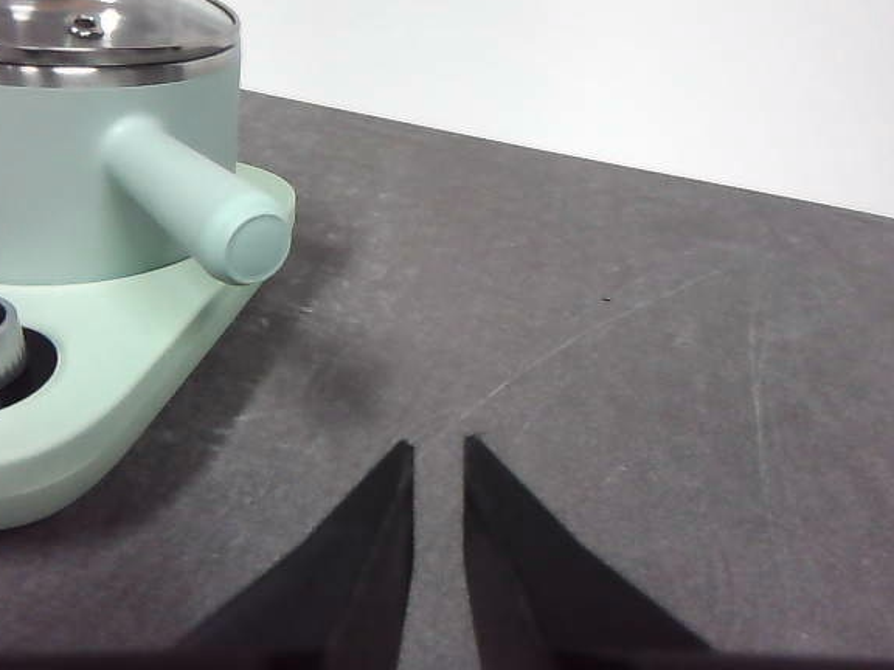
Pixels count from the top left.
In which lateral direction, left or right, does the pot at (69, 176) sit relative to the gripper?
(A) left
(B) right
(A)
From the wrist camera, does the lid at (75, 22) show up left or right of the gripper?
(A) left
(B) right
(A)
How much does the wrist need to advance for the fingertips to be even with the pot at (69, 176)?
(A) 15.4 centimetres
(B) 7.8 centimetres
(A)
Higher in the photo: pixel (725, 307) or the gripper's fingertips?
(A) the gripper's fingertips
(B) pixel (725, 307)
(B)
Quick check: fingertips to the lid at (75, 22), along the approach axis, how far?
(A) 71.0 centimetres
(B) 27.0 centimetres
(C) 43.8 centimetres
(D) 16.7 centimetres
(D)
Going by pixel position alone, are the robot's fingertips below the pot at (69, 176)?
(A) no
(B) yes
(B)
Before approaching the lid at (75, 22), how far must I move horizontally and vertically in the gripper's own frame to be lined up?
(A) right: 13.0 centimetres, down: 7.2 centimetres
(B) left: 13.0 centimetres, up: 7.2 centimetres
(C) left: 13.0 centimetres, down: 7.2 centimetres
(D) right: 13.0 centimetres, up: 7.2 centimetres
(B)
